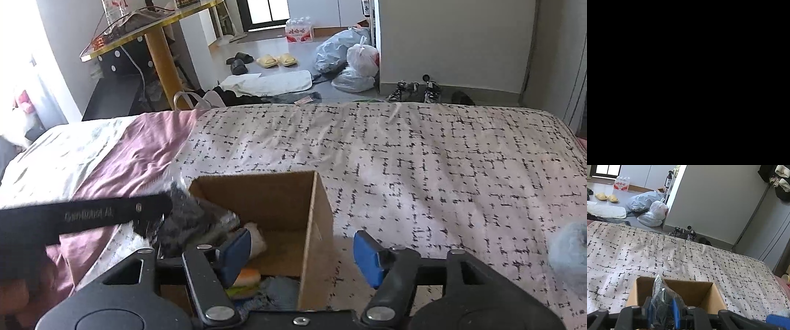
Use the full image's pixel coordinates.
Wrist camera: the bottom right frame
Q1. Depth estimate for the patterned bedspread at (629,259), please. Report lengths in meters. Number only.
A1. 0.41

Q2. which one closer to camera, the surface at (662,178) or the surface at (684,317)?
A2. surface at (684,317)

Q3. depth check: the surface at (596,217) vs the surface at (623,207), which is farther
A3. surface at (623,207)

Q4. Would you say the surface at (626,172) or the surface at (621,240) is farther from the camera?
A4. surface at (626,172)

